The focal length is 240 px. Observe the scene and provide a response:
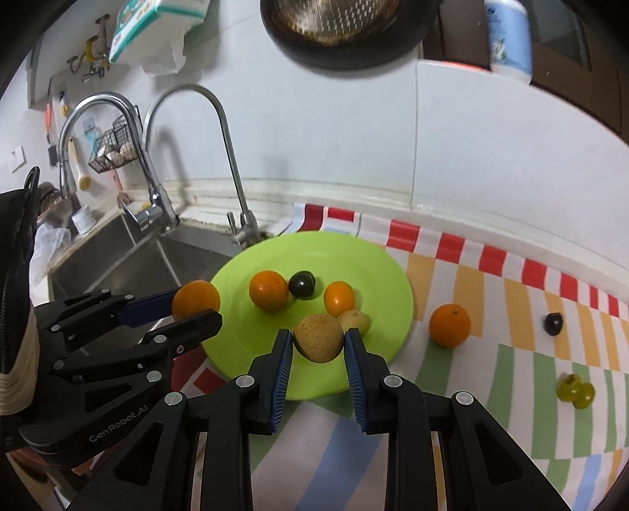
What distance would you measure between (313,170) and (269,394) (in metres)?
0.340

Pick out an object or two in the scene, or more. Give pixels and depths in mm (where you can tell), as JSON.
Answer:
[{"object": "striped cloth", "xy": [511, 334], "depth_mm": 191}, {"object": "brown-yellow round fruit", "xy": [318, 337], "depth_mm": 115}, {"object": "dark plum", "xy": [552, 322]}, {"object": "small yellow fruit", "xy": [355, 320], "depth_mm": 200}]

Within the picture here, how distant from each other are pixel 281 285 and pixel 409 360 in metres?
0.139

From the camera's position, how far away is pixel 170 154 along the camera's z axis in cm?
46.6

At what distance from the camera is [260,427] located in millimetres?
60

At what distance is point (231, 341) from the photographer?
21.1cm

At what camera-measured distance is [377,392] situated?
0.072 metres

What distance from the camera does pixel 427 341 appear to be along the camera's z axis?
8.07 inches

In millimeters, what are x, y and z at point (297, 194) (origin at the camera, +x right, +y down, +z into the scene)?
(-34, -122, 376)

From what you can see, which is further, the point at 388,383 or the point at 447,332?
the point at 447,332

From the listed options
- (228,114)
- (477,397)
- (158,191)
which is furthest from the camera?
(158,191)

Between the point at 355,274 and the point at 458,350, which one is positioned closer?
the point at 458,350

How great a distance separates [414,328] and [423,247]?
0.134 metres

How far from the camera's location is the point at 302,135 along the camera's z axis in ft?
1.042

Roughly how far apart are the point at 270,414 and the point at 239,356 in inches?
5.87

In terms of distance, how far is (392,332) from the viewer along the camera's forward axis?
199mm

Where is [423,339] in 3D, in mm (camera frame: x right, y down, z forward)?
(99, 65, 207)

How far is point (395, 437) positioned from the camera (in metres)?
0.051
